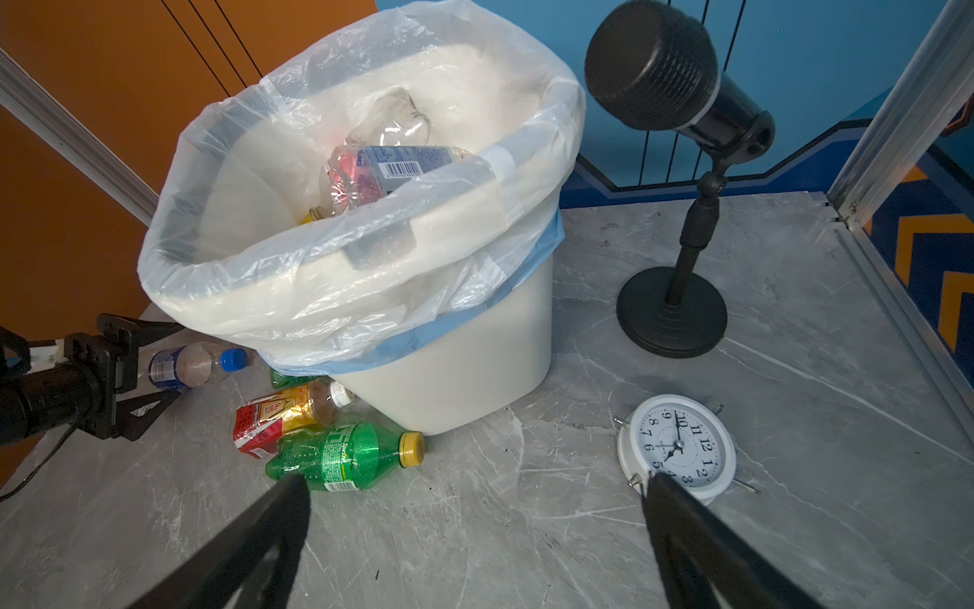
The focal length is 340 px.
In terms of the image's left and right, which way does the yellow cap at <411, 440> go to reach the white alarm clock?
right
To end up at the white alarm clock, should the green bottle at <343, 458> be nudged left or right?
right
